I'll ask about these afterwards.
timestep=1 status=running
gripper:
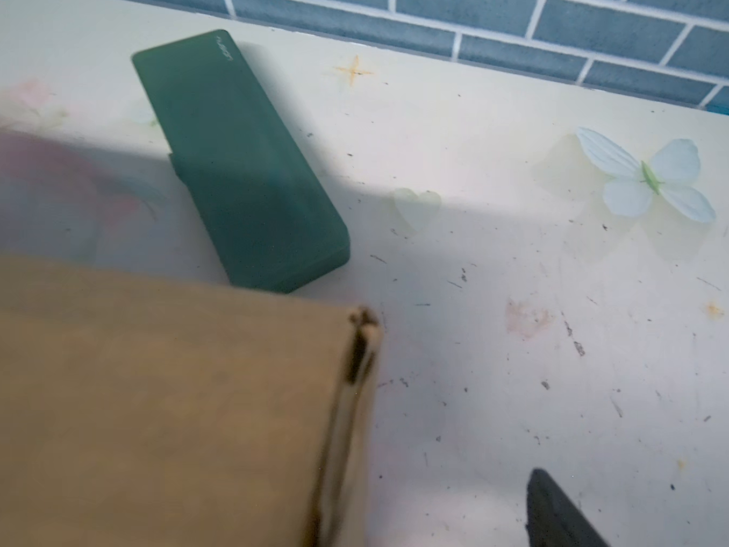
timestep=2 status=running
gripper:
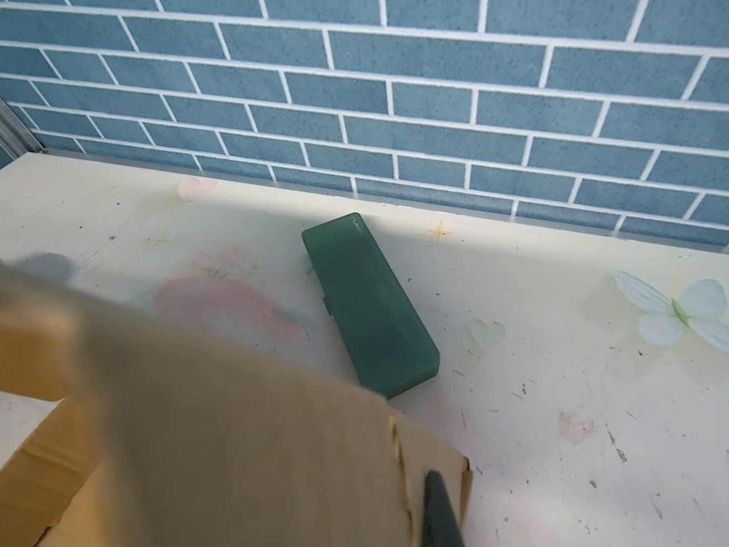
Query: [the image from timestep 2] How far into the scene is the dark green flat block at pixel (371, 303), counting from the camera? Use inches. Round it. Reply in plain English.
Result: It's 13 in away.
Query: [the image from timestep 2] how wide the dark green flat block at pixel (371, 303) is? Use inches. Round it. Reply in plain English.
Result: Close to 3 in.
